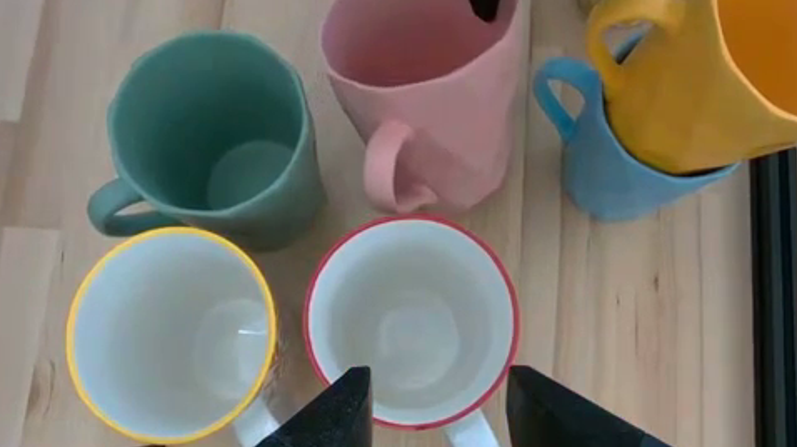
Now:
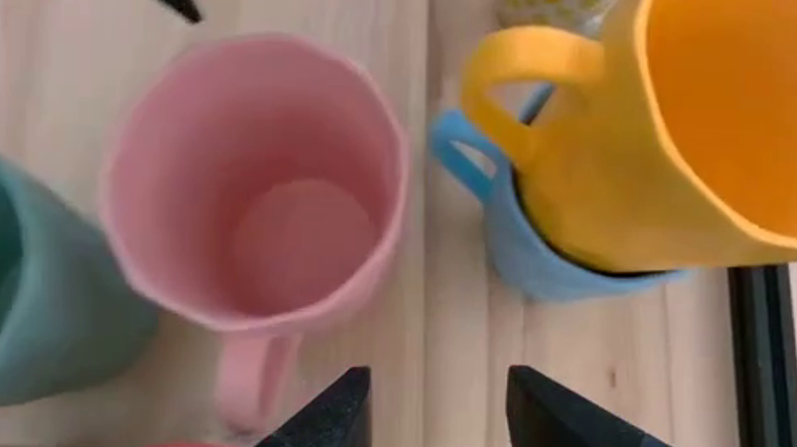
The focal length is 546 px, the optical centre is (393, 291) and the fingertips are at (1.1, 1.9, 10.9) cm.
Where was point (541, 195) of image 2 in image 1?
[625, 116]
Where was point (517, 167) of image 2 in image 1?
[607, 96]
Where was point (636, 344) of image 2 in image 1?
[675, 257]
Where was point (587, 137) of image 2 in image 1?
[668, 63]
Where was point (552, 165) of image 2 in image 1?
[638, 89]
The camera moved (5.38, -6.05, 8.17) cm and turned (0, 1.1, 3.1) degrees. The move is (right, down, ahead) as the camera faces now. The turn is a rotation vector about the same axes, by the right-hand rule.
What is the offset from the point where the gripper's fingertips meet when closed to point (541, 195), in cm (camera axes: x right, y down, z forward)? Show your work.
Same point in image 1: (625, 116)
Lens distortion: small
With the camera's turn undone = (625, 116) rotated by (0, -1.1, -3.1) degrees = (603, 105)
Shift in y = 105 - 195 = -90 px
Pixels from centre = 105 - 291 = -186 px
Depth = (focal length · move down - pixels from centre · move ahead) / shift = (546 · (-6.05) - (-186) · 8.17) / (-90) = (-3303.3 - (-1519.62)) / (-90) = -1783.68 / (-90) = 19.8 cm
Right of the camera = (x - centre x) · depth / focal length = (541 - 393) · 19.8 / 546 = 5.4 cm
Down from the camera = (y - centre y) · depth / focal length = (195 - 291) · 19.8 / 546 = -3.5 cm
From the fingertips = (right, down, depth) - fingertips = (5.4, -3.5, 19.8) - (1.1, 1.9, 10.9) = (4.3, -5.4, 8.9) cm
Between the fingers? no
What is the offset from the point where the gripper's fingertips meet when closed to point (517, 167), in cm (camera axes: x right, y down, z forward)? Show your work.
Same point in image 1: (607, 96)
Lens distortion: small
With the camera's turn undone = (607, 96) rotated by (0, -1.1, -3.1) degrees = (584, 86)
Shift in y = 86 - 167 = -81 px
Pixels from centre = 86 - 291 = -205 px
Depth = (focal length · move down - pixels from centre · move ahead) / shift = (546 · (-6.05) - (-205) · 8.17) / (-81) = (-3303.3 - (-1674.85)) / (-81) = -1628.45 / (-81) = 20.1 cm
Right of the camera = (x - centre x) · depth / focal length = (517 - 393) · 20.1 / 546 = 4.6 cm
Down from the camera = (y - centre y) · depth / focal length = (167 - 291) · 20.1 / 546 = -4.6 cm
From the fingertips = (right, down, depth) - fingertips = (4.6, -4.6, 20.1) - (1.1, 1.9, 10.9) = (3.5, -6.5, 9.2) cm
Between the fingers? no
